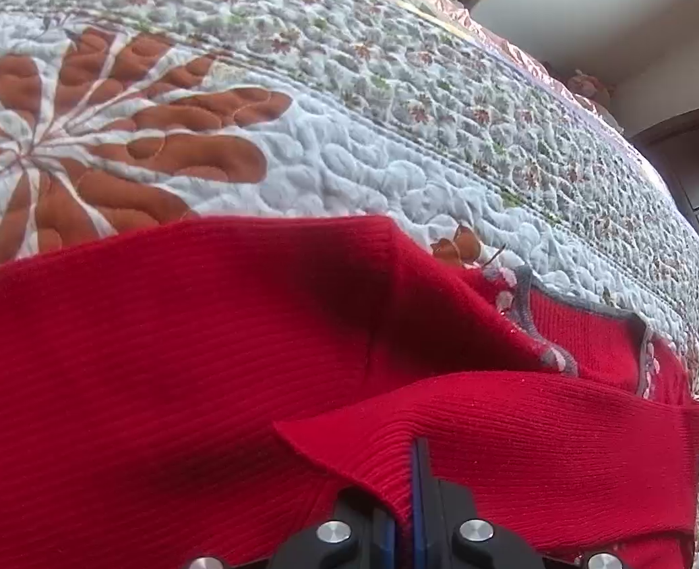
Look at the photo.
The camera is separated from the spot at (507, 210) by 26.7 cm.
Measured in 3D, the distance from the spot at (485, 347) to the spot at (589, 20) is 202.6 cm.
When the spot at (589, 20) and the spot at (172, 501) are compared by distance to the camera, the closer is the spot at (172, 501).
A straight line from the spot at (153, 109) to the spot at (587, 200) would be 33.5 cm long.
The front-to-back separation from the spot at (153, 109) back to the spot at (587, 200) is 15.0 cm.
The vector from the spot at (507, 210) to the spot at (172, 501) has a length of 25.8 cm.
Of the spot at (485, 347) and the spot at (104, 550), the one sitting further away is the spot at (485, 347).
